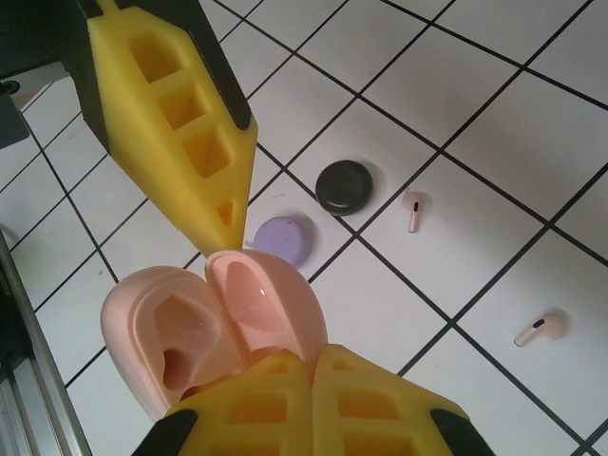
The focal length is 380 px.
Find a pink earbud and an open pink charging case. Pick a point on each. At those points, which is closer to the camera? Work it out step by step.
Pink earbud: at (541, 328), depth ≈ 24.9 cm
Open pink charging case: at (214, 332), depth ≈ 8.6 cm
Compare the depths: 8.6 < 24.9
Closer to the camera: open pink charging case
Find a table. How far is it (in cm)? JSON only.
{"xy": [475, 85], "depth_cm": 32.3}
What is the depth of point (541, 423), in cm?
23.4
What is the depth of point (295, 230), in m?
0.313
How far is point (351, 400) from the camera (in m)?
0.070
